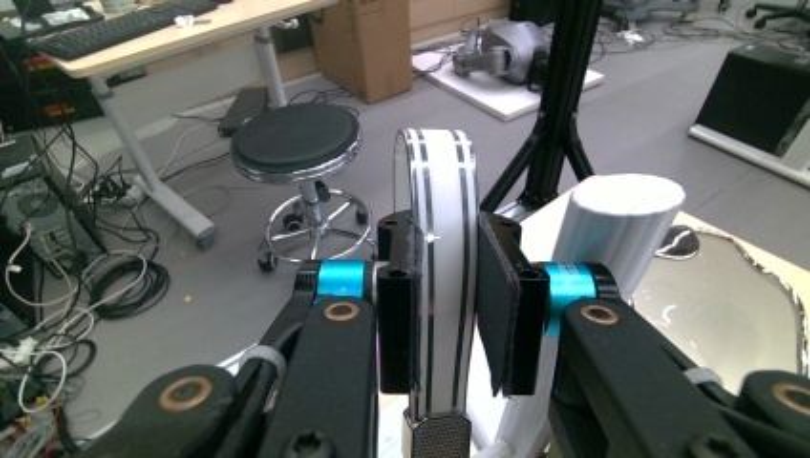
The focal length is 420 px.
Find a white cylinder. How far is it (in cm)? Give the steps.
Position in the image: (623, 208)
Edges: (571, 198), (659, 245)
Span in pixels = √((659 − 571)² + (245 − 198)²) = 100 px
Actual span ≈ 2.2 cm
Distance from the camera = focal length × actual span ÷ span in pixels = 420 × 2.2 ÷ 100 = 9.2 cm
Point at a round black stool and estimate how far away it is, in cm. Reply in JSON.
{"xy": [297, 144], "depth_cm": 98.0}
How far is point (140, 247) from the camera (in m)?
1.355
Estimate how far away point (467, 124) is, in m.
1.913
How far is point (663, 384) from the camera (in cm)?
5.4
